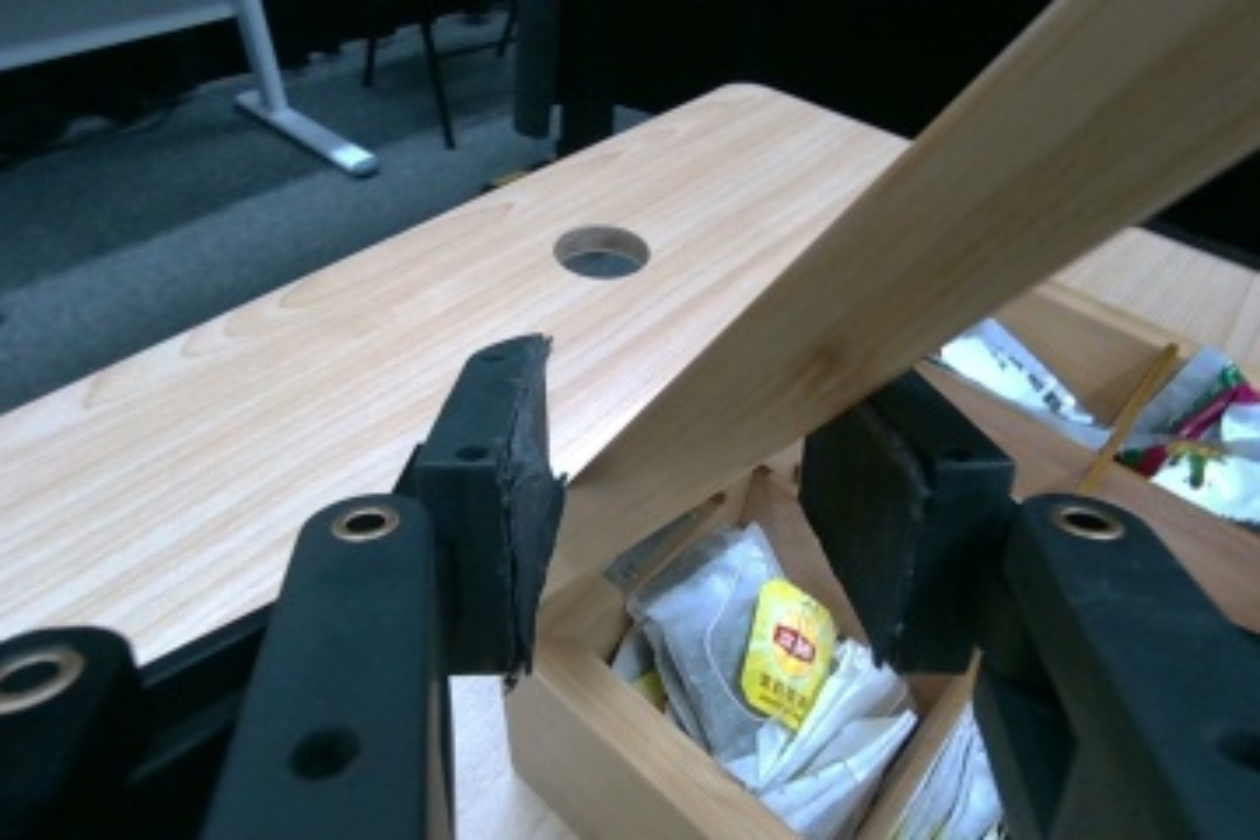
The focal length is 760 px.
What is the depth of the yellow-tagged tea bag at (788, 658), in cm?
18.7
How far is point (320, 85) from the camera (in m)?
2.008
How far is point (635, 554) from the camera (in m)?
0.180
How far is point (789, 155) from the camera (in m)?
0.487
